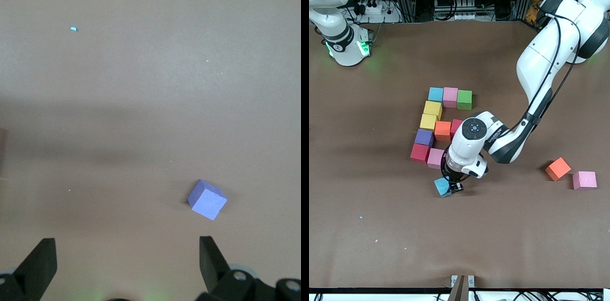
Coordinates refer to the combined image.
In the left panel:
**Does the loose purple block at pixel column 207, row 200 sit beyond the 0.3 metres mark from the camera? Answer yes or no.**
yes

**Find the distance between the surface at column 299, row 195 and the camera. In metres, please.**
0.595

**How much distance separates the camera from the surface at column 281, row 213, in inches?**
23.9

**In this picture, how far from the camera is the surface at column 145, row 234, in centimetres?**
62.5

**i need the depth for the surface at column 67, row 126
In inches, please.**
21.8

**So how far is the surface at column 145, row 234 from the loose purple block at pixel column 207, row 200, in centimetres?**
19.5

